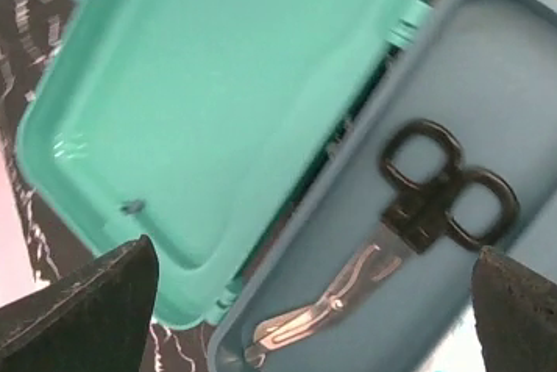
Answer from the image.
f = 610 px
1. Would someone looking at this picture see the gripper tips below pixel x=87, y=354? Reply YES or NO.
NO.
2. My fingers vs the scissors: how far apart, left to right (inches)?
1.7 in right, more or less.
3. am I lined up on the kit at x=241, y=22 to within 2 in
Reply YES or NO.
NO.
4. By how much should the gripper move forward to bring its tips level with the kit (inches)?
Roughly 6.6 in ahead of the tips.
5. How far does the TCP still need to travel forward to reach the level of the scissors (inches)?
I'd say 2.9 in.
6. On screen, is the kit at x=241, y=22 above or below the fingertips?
In the picture, the kit at x=241, y=22 is above the fingertips.
